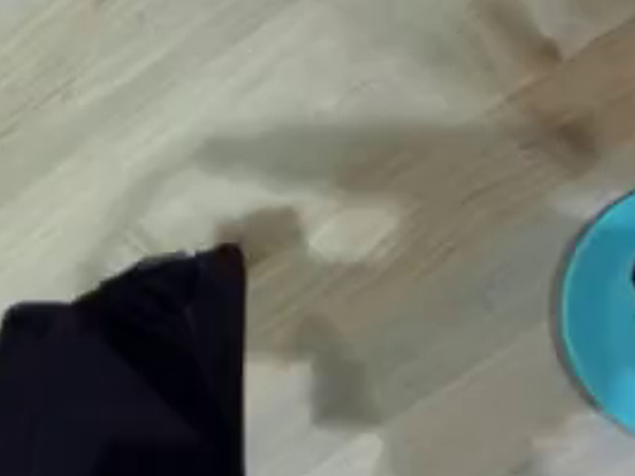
### The surface at (412, 124) is how far from the camera in centimetres?
39.8 centimetres

### does the camera sit more than 30 centimetres from the surface at (260, 189)
(Y/N)
Y

### Please give distance of the surface at (600, 27) from the surface at (296, 403). Answer in centimetres.
21.8 centimetres

### How far do you reckon the surface at (412, 124) is from the surface at (369, 189) in centimetres?
3.5 centimetres

### Range to the surface at (296, 403) in centimetres?
40.0 centimetres

### Find the real distance, not the image one, between the surface at (581, 370) and the surface at (548, 189). Answer in centimetres.
8.0 centimetres

### Please tell me the depth of the surface at (600, 27) as seen from the camera. Answer in centimetres.
39.6 centimetres

